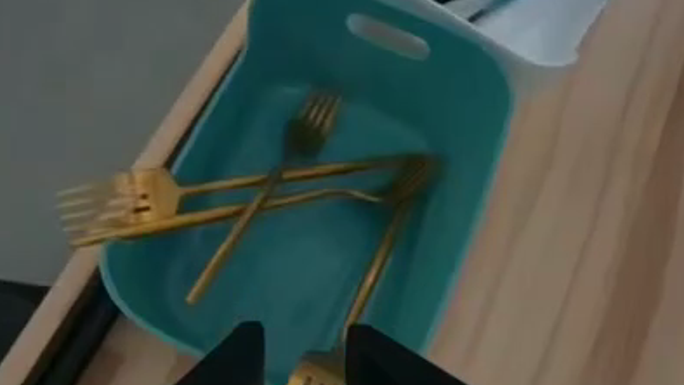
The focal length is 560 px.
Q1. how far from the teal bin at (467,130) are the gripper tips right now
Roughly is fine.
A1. 24 cm

